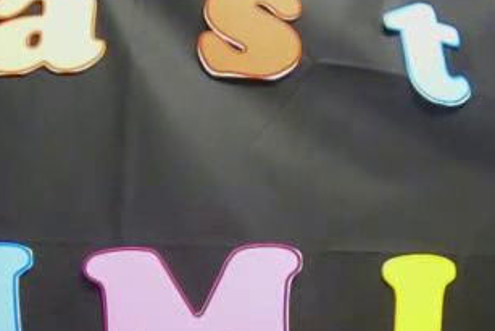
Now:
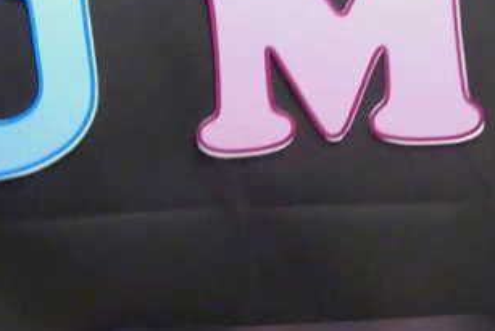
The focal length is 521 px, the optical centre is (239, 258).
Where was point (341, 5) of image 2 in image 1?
[198, 309]
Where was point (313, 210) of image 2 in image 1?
out of view
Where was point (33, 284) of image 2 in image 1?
out of view
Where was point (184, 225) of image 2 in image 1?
out of view
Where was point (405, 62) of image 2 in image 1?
out of view
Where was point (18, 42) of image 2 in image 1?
out of view
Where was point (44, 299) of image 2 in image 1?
out of view
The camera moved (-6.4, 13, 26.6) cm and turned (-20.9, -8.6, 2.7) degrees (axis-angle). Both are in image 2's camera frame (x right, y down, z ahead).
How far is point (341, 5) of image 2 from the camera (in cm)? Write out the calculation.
Same point in image 1: (198, 309)
Lens distortion: too large to triangulate
Depth ≈ 53.8 cm
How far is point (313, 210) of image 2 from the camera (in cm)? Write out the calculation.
Same point in image 1: out of view, so can't triangulate
Depth ≈ 62.9 cm
